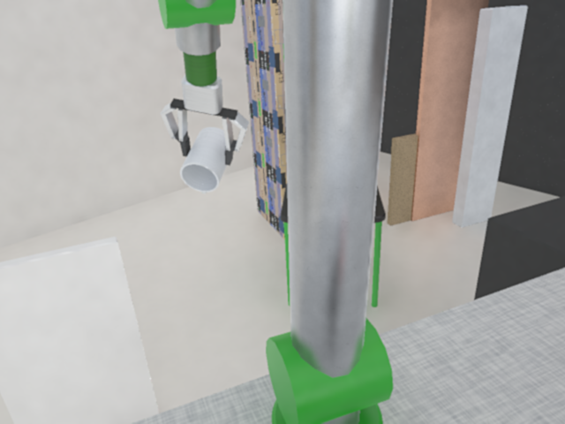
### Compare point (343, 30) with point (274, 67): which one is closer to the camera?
Point (343, 30).

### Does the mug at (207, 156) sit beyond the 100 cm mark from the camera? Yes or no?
No.

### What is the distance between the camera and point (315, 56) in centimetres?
Roughly 24.2 cm.

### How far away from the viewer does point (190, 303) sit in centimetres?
Roughly 208.7 cm.

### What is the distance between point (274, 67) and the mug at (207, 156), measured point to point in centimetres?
Roughly 155.5 cm.

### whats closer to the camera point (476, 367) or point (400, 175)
Point (476, 367).

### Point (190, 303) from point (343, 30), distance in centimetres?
Roughly 198.7 cm.

